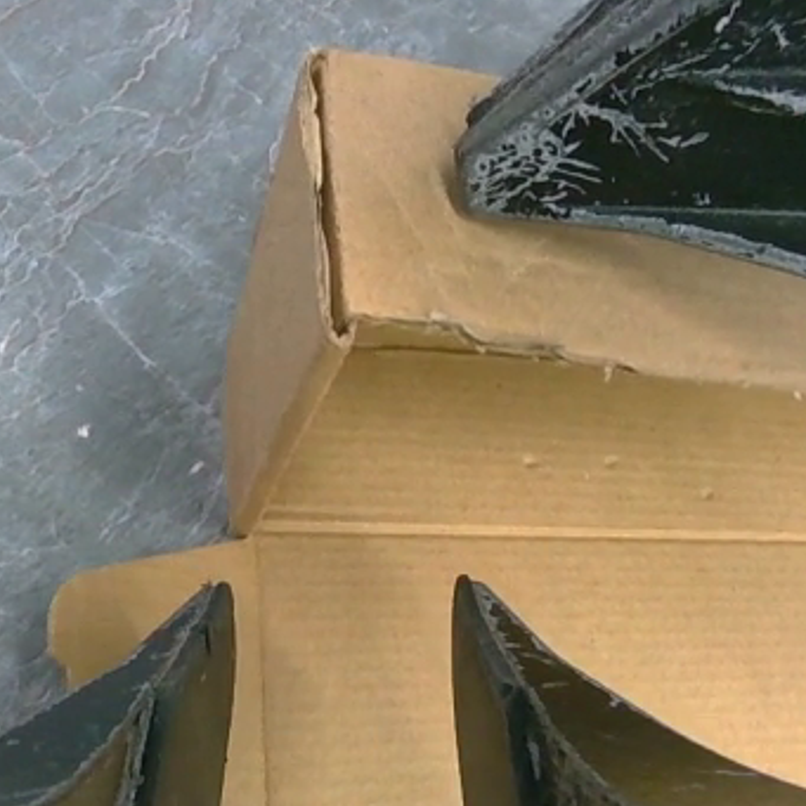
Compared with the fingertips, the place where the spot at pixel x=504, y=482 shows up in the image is higher.
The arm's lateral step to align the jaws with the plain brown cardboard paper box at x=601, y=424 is 67 mm right.
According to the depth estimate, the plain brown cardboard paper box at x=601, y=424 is 240 mm from the camera.
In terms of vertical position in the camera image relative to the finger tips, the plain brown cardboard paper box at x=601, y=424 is further up.
